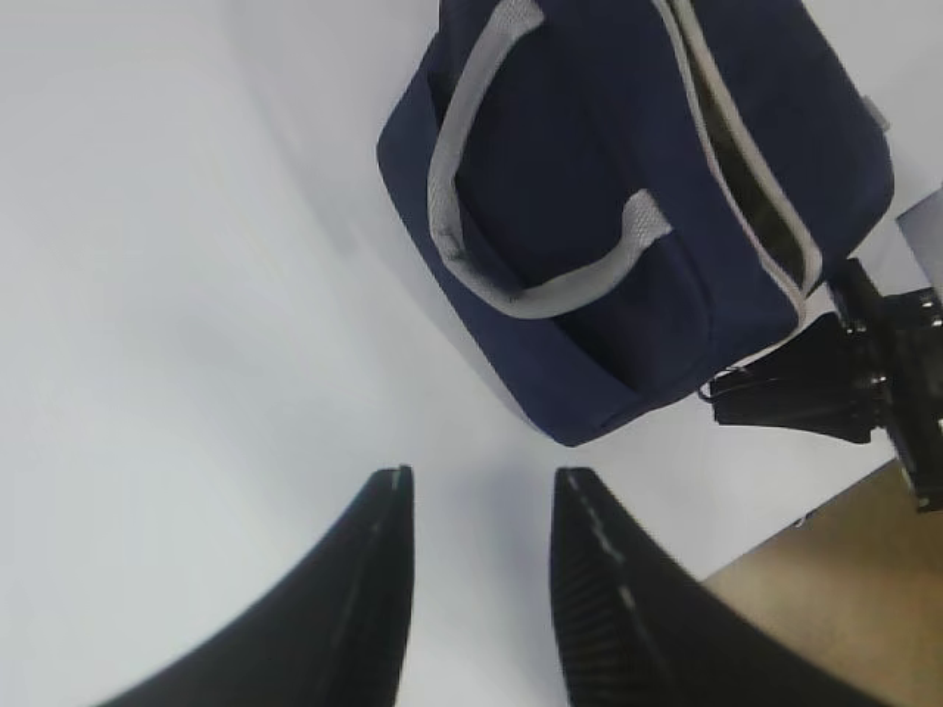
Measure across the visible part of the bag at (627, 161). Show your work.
Real size ≈ 23.6 cm
Endpoints: (434, 274), (827, 45)
Size in the image = √((827 − 434)² + (274 − 45)²) = 455 px
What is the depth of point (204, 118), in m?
0.50
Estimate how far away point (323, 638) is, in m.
0.07
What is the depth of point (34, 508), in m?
0.42
